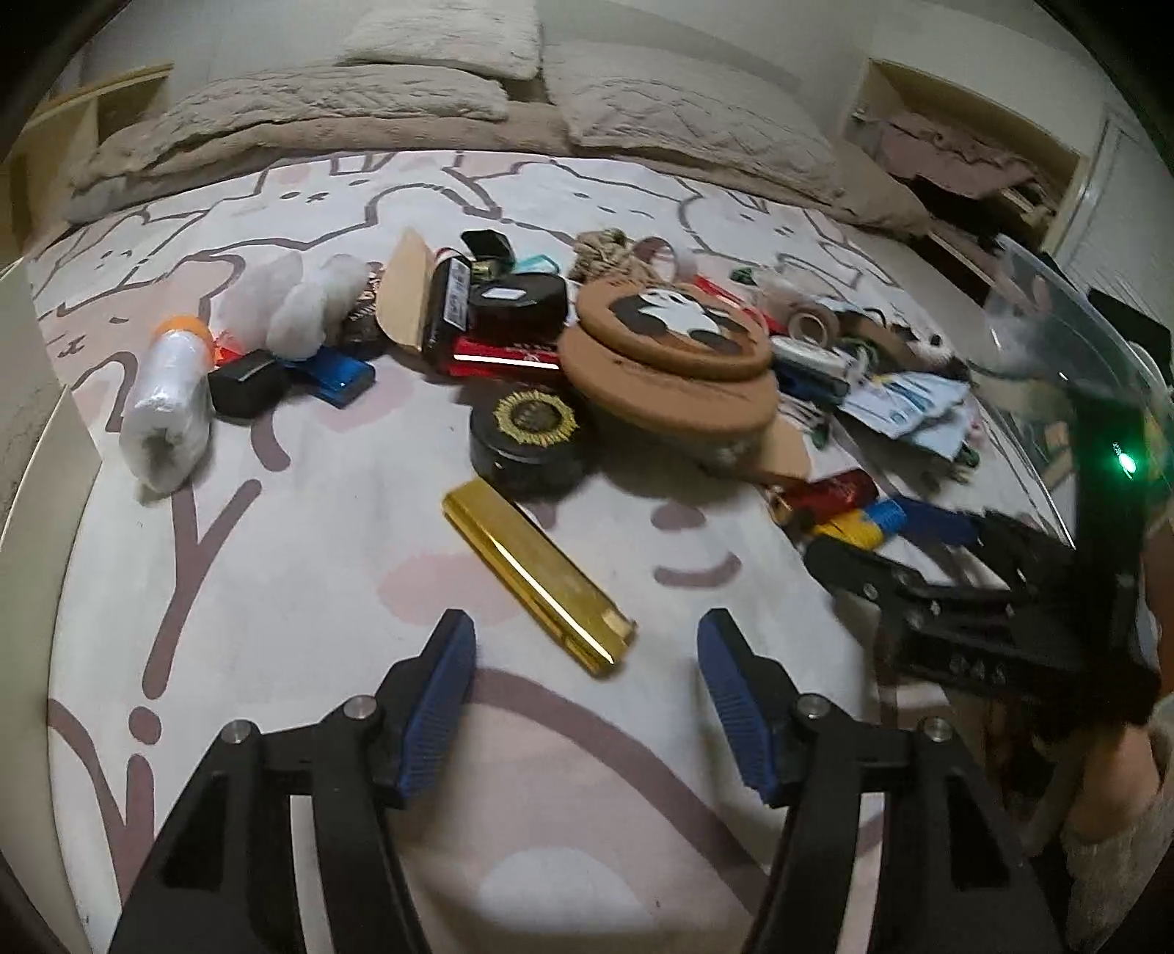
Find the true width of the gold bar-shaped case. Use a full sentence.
The real-world width of the gold bar-shaped case is close to 20 millimeters.
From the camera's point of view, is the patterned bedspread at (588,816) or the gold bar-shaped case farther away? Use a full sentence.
In this photo, of the gold bar-shaped case and the patterned bedspread, the more distant one is the gold bar-shaped case.
